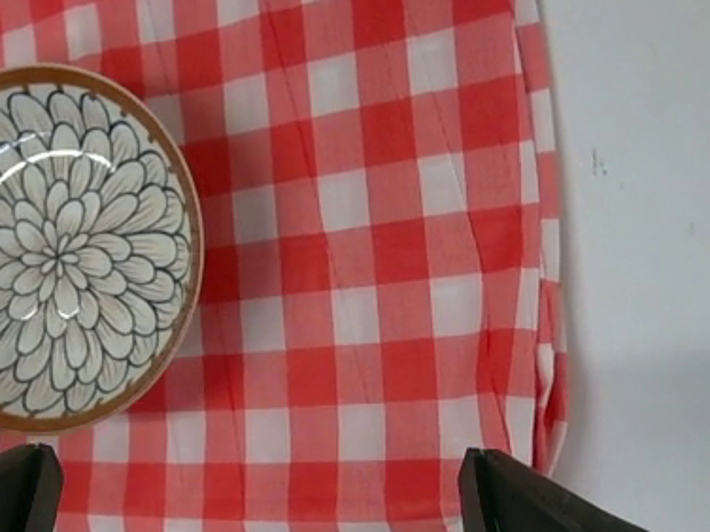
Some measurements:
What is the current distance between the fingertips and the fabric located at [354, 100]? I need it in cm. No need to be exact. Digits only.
31
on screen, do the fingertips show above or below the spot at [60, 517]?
above
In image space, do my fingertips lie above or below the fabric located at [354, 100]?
below
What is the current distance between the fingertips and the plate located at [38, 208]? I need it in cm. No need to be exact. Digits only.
34
